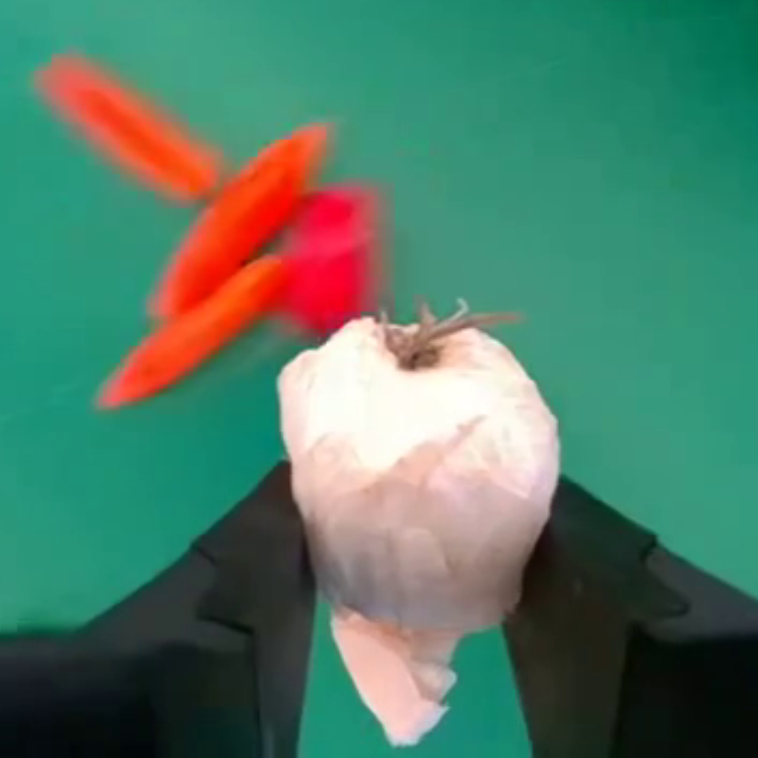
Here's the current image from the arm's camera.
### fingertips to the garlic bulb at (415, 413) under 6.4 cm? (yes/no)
yes

